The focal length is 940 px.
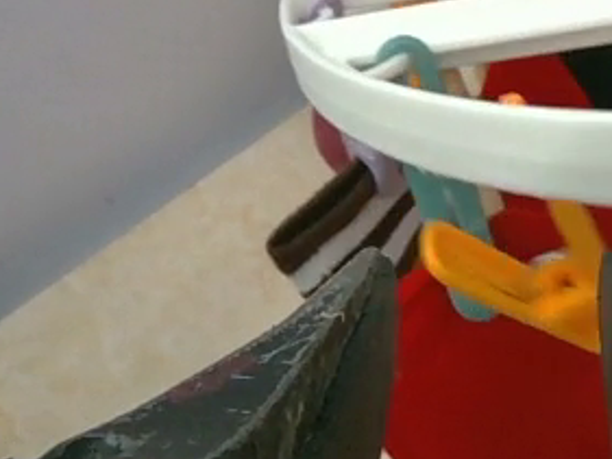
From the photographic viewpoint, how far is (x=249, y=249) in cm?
83.1

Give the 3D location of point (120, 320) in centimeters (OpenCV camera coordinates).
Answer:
(-14.3, 7.2, 82.7)

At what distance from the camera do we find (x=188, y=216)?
2.876 ft

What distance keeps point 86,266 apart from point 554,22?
71.7 centimetres

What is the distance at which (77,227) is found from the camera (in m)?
0.920

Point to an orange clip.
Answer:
(528, 288)

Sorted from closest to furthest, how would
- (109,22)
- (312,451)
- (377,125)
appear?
(312,451), (377,125), (109,22)

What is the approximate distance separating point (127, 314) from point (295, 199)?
164mm

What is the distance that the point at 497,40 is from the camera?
20.8 cm

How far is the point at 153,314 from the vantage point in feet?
2.692

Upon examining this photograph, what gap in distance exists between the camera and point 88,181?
0.898 metres

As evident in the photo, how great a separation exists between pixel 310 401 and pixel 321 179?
0.763 m

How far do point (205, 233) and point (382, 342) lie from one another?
729mm

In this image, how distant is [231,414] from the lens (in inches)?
3.46

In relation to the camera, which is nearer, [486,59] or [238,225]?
[486,59]

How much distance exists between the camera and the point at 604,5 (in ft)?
0.655

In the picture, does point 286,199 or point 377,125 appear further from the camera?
point 286,199

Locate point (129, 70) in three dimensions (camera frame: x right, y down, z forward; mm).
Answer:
(-146, -138, 853)
